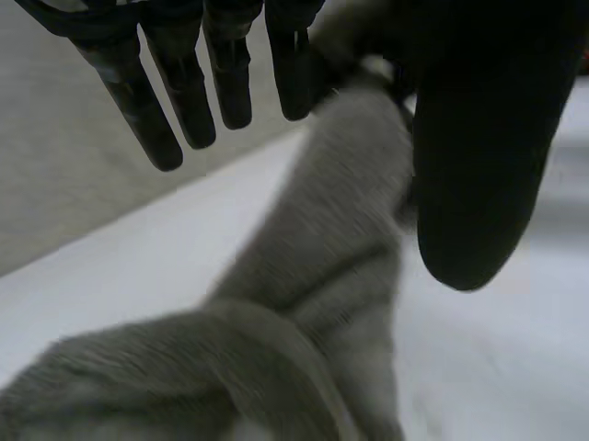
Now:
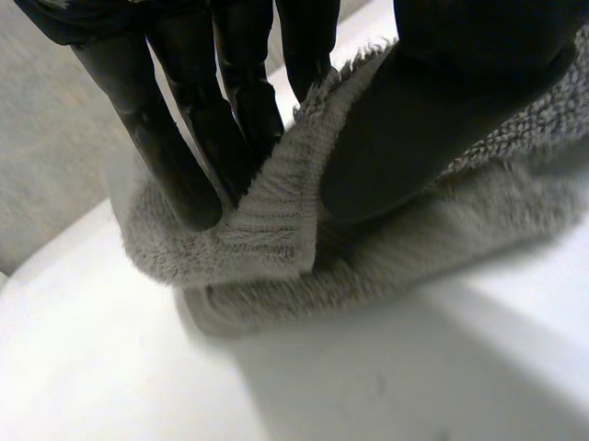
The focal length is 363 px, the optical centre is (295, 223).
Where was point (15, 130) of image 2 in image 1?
out of view
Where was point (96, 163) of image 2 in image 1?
out of view
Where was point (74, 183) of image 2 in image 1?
out of view
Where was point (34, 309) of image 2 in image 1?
out of view
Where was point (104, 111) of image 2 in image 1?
out of view
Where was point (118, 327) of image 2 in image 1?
out of view
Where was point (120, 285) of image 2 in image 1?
out of view
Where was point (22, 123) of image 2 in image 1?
out of view
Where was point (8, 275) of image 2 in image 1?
out of view
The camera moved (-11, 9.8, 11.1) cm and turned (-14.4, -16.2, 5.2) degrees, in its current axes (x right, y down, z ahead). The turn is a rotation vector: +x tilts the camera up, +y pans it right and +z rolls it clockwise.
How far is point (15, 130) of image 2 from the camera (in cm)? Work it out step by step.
Same point in image 1: out of view, so can't triangulate
Depth ≈ 50.9 cm
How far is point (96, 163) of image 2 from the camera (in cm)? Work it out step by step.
Same point in image 1: out of view, so can't triangulate
Depth ≈ 56.5 cm
